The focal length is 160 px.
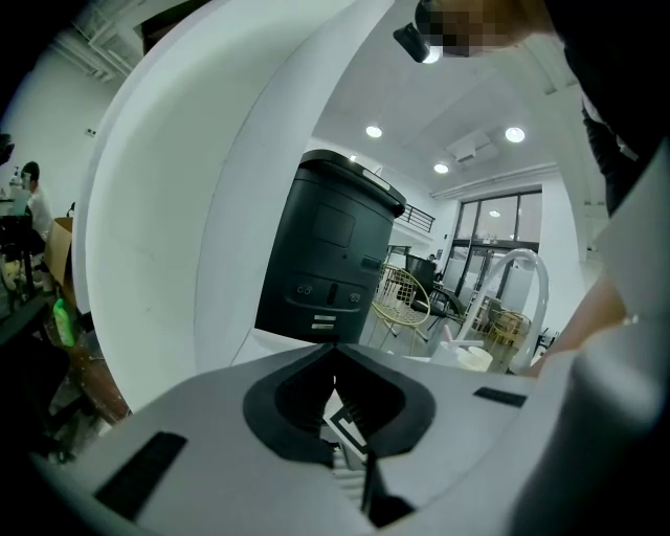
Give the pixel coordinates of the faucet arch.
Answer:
[512,255]

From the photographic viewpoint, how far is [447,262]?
5303 millimetres

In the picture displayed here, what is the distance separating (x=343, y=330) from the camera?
0.684 meters

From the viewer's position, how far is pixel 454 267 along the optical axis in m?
4.924

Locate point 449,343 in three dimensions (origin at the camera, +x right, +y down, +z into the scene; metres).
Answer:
(0.276, 0.183, 0.306)

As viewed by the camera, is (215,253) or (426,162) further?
(426,162)

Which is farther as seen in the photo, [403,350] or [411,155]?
[411,155]

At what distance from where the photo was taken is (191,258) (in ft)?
0.300

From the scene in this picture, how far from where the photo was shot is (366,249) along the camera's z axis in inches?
25.08

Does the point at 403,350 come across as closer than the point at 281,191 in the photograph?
No

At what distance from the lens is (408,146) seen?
14.233 feet

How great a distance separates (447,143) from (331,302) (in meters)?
6.166

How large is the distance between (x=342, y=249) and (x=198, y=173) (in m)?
0.522

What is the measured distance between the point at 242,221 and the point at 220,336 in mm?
138

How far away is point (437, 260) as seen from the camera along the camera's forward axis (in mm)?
5596

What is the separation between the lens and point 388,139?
436.7cm

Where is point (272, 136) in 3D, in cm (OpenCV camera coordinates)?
(-6.6, -14.1, 13.5)

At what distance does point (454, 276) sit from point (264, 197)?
21.070ft
